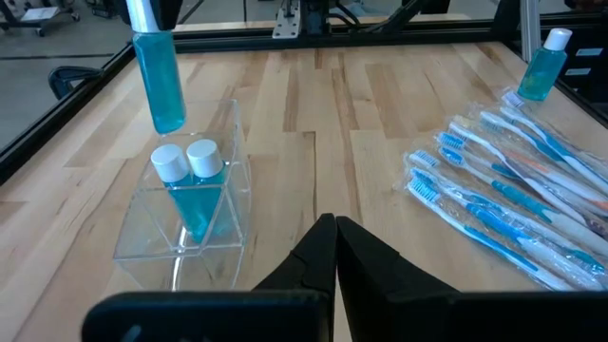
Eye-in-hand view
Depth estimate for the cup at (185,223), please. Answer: 26.2 centimetres.
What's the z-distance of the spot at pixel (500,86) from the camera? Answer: 46.7 centimetres.
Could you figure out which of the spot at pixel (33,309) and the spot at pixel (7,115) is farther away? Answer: The spot at pixel (7,115).
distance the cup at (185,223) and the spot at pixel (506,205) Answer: 29.6 centimetres.
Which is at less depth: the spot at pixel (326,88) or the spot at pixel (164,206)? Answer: The spot at pixel (164,206).
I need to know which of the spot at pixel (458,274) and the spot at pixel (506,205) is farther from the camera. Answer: The spot at pixel (506,205).
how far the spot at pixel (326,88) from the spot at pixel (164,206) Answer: 29.5 centimetres.
